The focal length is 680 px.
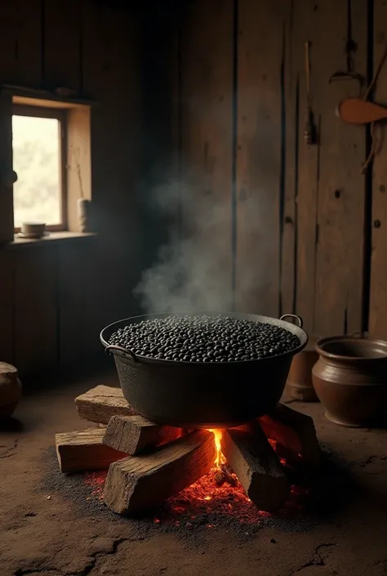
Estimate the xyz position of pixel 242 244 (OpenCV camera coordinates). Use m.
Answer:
(0.37, -0.32, 5.11)

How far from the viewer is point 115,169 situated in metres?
5.34

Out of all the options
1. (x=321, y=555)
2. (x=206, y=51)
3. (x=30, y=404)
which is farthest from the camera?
(x=206, y=51)

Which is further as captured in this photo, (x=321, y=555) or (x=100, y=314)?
(x=100, y=314)

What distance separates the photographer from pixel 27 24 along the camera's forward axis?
4.50 metres

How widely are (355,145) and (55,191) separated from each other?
222cm

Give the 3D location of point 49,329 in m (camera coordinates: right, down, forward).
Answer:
(-1.05, 0.30, 4.95)

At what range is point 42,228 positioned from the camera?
4727 millimetres

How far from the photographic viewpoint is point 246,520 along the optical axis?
114 inches

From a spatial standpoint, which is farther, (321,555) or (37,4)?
(37,4)

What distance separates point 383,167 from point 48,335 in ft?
8.53

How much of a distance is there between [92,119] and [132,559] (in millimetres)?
3372

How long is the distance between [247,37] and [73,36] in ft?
4.11

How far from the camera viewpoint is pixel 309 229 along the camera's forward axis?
4750 millimetres

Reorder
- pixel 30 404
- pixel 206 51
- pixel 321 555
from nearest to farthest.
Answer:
pixel 321 555 → pixel 30 404 → pixel 206 51

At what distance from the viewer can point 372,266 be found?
4.47 meters

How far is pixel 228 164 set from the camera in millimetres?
5133

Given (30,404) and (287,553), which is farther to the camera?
(30,404)

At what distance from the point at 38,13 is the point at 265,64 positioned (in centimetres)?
160

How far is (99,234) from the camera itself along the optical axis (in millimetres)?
5227

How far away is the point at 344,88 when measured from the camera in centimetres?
444

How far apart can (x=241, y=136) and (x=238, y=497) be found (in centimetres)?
285

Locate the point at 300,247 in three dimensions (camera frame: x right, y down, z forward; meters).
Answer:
(0.75, -0.29, 4.82)
